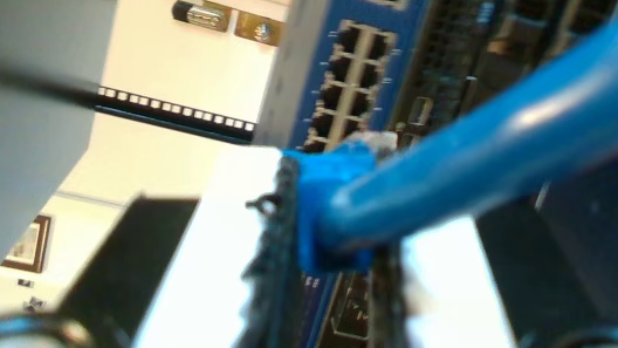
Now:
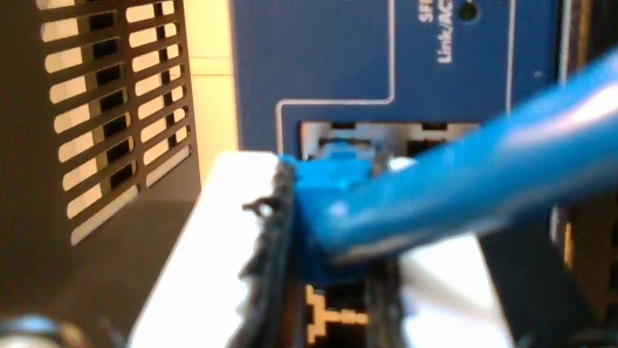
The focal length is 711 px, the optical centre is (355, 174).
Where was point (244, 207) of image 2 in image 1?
moved
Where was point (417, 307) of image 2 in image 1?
moved
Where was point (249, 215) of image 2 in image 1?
moved
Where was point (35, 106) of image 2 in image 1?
out of view
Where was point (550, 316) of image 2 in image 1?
on the gripper
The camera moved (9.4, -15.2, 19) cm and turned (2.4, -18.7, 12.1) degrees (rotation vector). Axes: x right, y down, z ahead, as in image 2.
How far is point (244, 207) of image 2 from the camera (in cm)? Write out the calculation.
In image 1: it moved, so can't triangulate
Depth by eye ~ 8.9 cm
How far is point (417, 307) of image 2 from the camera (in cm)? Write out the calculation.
In image 1: it moved, so can't triangulate
Depth by eye ~ 7.4 cm
